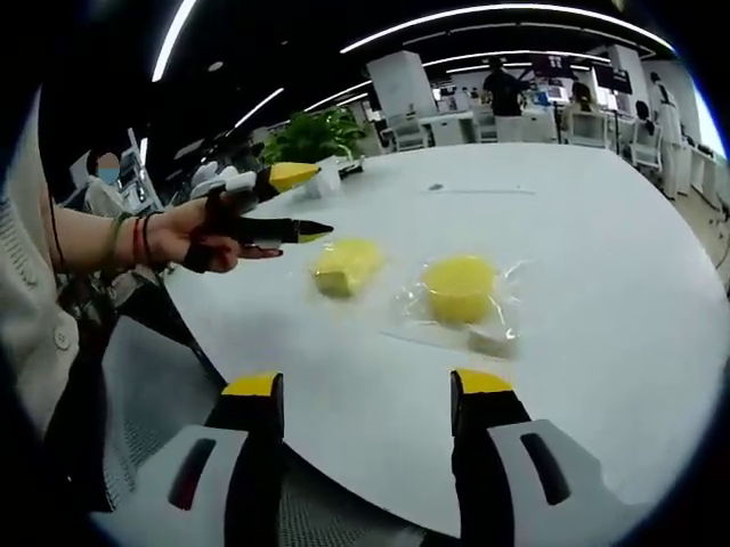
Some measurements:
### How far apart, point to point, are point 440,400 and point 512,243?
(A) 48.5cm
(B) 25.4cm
B

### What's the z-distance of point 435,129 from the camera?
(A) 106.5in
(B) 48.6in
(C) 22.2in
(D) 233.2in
A

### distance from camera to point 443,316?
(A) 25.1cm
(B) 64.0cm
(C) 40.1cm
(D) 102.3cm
A

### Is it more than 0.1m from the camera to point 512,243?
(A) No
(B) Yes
B

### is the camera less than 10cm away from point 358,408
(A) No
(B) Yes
A

